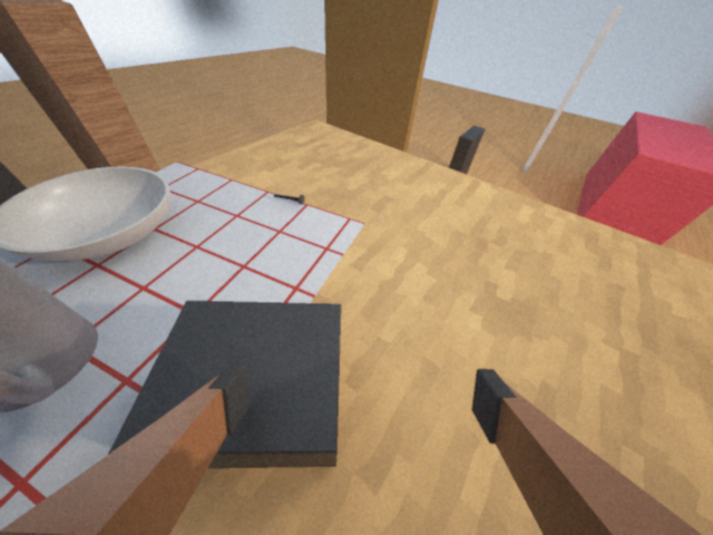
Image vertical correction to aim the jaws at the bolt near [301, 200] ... Up.
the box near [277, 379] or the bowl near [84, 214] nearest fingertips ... The box.
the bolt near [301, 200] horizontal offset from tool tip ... Left 7.4 cm.
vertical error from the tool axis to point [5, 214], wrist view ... Up 6.7 cm.
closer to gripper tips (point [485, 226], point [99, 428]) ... Point [99, 428].
